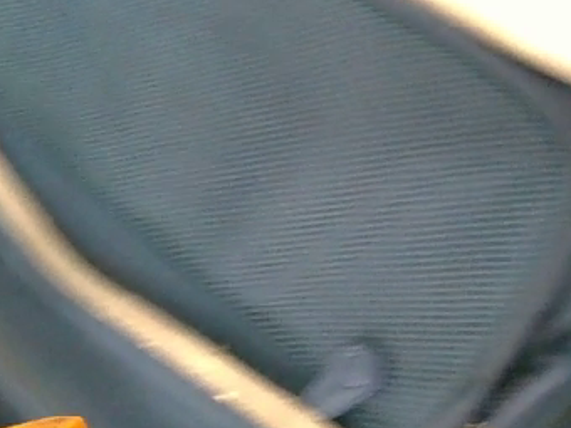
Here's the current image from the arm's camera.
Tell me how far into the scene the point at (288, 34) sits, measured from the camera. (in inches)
The depth is 7 in.
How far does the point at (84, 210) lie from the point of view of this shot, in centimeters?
Roughly 22 cm from the viewpoint.
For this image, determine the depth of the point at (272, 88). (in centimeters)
About 19 cm from the camera.
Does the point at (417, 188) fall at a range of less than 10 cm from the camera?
nope
